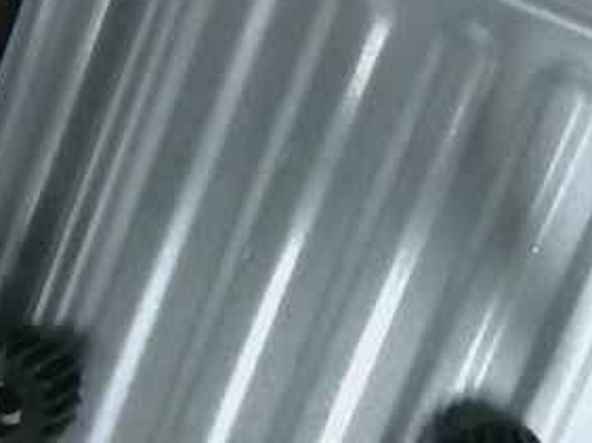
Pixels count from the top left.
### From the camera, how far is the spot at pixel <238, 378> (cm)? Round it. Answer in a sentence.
The depth of the spot at pixel <238, 378> is 18 cm.

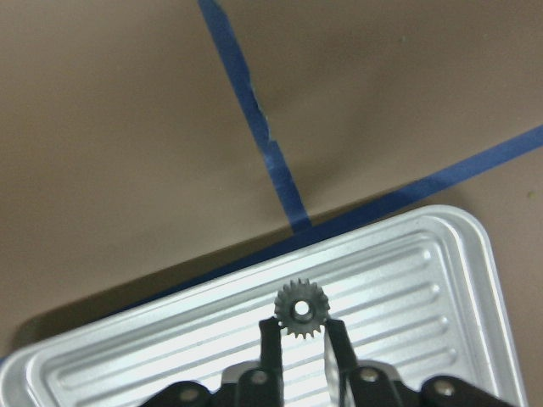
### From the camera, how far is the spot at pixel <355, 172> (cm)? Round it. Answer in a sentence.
The depth of the spot at pixel <355, 172> is 21 cm.

